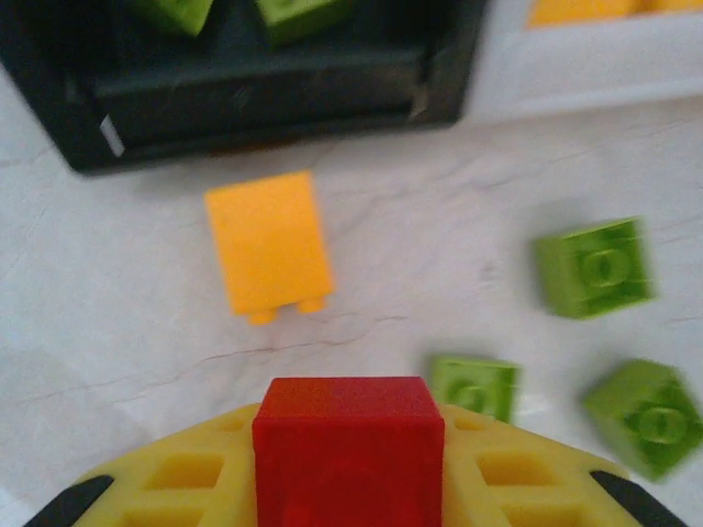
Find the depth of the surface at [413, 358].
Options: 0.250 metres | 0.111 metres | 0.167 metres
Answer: 0.167 metres
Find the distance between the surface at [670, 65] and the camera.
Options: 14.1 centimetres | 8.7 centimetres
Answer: 14.1 centimetres
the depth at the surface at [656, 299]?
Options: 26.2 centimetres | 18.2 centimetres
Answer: 18.2 centimetres
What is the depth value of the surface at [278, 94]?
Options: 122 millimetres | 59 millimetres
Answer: 122 millimetres
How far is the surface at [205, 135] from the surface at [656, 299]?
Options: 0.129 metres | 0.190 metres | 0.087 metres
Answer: 0.190 metres
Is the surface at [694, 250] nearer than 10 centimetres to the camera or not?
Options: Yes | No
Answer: No
